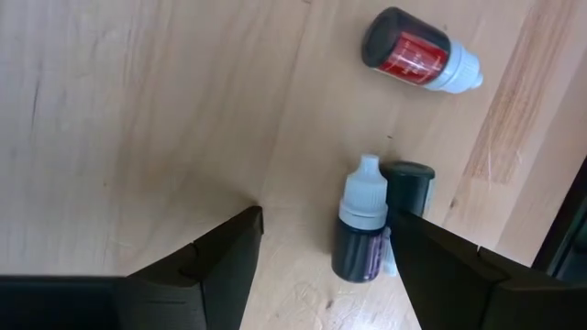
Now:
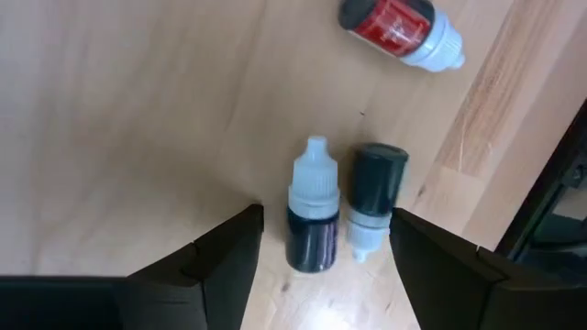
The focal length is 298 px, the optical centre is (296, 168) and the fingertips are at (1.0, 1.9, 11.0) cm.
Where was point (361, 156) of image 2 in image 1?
[389, 173]
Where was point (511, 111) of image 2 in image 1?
[536, 118]
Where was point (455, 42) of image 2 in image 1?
[472, 65]
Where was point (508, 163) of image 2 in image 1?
[540, 168]
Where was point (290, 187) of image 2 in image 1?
[341, 200]
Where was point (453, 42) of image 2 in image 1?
[471, 65]
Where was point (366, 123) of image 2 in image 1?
[393, 145]
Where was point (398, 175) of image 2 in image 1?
[425, 190]
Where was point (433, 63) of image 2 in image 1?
[454, 86]
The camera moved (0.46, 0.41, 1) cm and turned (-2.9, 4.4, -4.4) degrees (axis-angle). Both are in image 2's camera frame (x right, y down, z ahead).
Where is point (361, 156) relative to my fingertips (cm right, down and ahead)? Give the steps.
Match in image 1: (389, 173)
Lens distortion: small
Without the rotation = (389, 173) rotated by (2.9, -4.4, 4.4) degrees = (364, 164)
Disparity in y = 164 - 156 = 8 px, too small to triangulate
Depth by eye ≈ 10.6 cm
Right of the camera = (x - centre x) * depth / focal length = (361 - 296) * 10.6 / 298 = 2.3 cm
Down from the camera = (y - centre y) * depth / focal length = (156 - 168) * 10.6 / 298 = -0.4 cm
From the fingertips = (right, down, depth) - fingertips = (2.3, -0.4, 10.6) - (1.0, 1.9, 11.0) = (1.3, -2.3, -0.4) cm
Would the fingertips close on that exact spot? no
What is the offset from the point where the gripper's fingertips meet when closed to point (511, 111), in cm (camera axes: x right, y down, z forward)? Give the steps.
Match in image 1: (536, 118)
Lens distortion: small
Without the rotation = (536, 118) rotated by (2.9, -4.4, 4.4) degrees = (506, 123)
Disparity in y = 123 - 111 = 12 px
Pixels from centre = 123 - 168 = -45 px
Depth = (focal length * move down - pixels from centre * move ahead) / disparity = (298 * 0.41 - (-45) * 1) / 12 = (122.18 - (-45)) / 12 = 167.18 / 12 = 13.9 cm
Right of the camera ≈ 10.2 cm
Down from the camera ≈ -2.7 cm
From the fingertips = (right, down, depth) - fingertips = (10.2, -2.7, 13.9) - (1.0, 1.9, 11.0) = (9.2, -4.6, 2.9) cm
Would the fingertips close on that exact spot? no
